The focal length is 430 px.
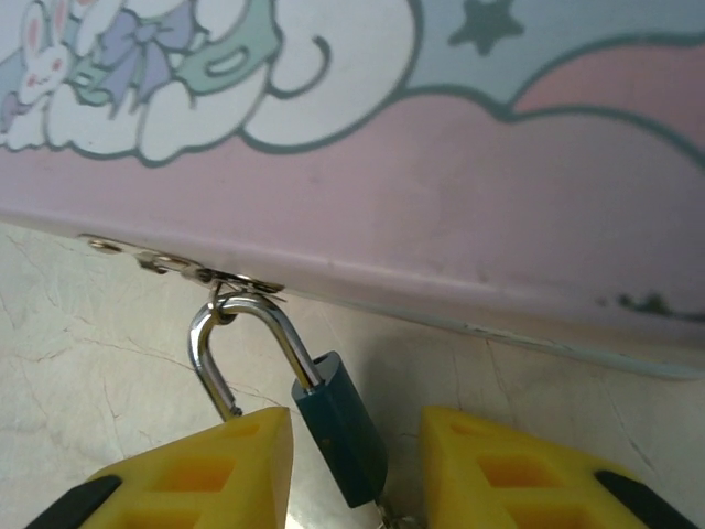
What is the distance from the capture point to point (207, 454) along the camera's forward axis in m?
0.07

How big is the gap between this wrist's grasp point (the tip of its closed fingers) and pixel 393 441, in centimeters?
1.5

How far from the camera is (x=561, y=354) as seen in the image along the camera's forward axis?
0.09 meters

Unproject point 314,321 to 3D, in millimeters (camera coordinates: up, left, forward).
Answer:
(-15, 9, 121)

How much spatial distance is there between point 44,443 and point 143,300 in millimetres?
68

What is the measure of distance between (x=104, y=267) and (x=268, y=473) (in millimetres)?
137

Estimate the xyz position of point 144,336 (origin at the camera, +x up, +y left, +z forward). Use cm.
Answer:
(-2.5, 7.1, 15.1)

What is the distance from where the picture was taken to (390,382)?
10.7 centimetres

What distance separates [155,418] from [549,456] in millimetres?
120

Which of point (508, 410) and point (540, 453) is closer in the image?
point (540, 453)

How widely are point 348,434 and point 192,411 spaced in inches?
2.79

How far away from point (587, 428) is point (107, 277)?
0.17 m

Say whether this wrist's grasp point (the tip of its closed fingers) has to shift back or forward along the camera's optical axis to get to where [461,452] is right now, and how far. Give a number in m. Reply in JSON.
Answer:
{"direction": "back", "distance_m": 0.023}

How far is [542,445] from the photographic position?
0.07 m

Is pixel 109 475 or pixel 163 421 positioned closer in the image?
pixel 109 475

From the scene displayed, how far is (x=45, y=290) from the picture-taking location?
188 millimetres

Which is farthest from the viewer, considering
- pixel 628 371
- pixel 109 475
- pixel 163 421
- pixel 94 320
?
pixel 94 320

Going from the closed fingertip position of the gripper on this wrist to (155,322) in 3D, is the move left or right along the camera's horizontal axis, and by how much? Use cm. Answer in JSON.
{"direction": "left", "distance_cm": 6.9}

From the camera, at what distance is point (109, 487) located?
0.06m

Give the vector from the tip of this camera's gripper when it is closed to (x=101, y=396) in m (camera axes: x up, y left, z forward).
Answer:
(-0.012, 0.090, 0.061)

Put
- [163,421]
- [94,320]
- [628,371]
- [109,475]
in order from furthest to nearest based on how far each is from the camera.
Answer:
[94,320] > [163,421] > [628,371] > [109,475]

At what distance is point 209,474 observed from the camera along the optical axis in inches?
2.85

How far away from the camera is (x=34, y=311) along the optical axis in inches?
7.40

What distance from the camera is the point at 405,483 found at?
0.326ft

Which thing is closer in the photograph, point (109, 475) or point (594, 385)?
point (109, 475)

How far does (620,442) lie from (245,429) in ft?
0.24

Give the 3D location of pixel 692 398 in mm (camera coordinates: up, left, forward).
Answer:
(-25, -64, 80)
